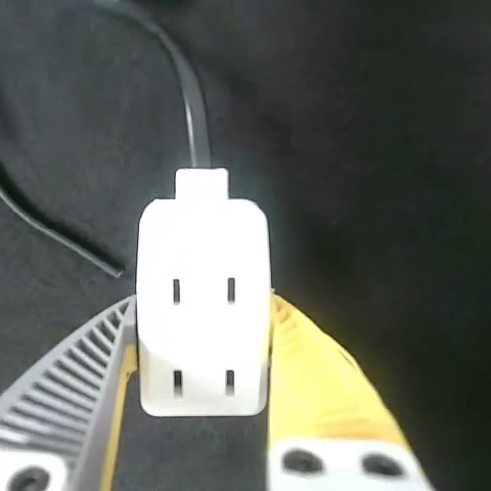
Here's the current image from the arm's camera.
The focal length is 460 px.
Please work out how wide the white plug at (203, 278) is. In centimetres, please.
Approximately 3.1 cm.

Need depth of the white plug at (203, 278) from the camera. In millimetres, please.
Approximately 109 mm.

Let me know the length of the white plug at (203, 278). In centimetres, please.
Approximately 6.0 cm.

